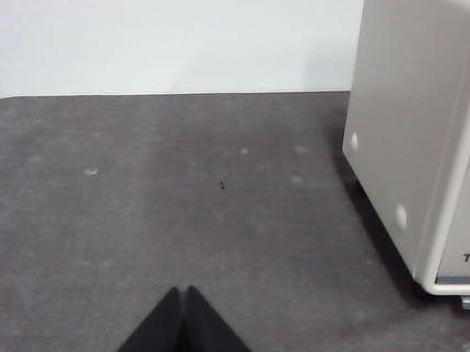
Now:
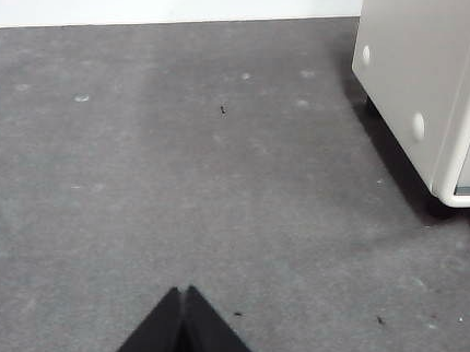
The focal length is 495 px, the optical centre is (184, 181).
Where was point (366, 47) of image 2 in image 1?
[354, 134]
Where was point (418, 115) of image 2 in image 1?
[400, 206]
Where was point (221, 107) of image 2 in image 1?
[221, 183]
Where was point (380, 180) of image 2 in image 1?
[370, 261]
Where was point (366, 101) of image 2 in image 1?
[356, 182]
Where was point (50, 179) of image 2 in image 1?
[61, 255]
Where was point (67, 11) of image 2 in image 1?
[77, 83]
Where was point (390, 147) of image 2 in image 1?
[379, 227]
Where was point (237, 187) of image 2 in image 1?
[236, 266]
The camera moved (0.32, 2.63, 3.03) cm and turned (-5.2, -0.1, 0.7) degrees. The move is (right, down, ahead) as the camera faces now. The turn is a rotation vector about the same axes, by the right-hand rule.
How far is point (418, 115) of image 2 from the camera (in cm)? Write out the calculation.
Same point in image 1: (400, 206)
Lens distortion: small
With the camera's turn undone = (400, 206) rotated by (5.2, 0.1, -0.7) degrees = (401, 158)
Shift in y = 158 - 115 = 43 px
Pixels from centre = 158 - 181 = -23 px
Depth = (focal length * move down - pixels from centre * move ahead) / shift = (495 * 2.63 - (-23) * 3.03) / 43 = (1301.85 - (-69.69)) / 43 = 1371.54 / 43 = 31.9 cm
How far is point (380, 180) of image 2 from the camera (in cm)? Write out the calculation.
Same point in image 1: (370, 261)
Lens distortion: small
With the camera's turn undone = (370, 261) rotated by (5.2, 0.1, -0.7) degrees = (370, 213)
Shift in y = 213 - 180 = 33 px
Pixels from centre = 213 - 181 = 32 px
Depth = (focal length * move down - pixels from centre * move ahead) / shift = (495 * 2.63 - 32 * 3.03) / 33 = (1301.85 - 96.96) / 33 = 1204.89 / 33 = 36.5 cm
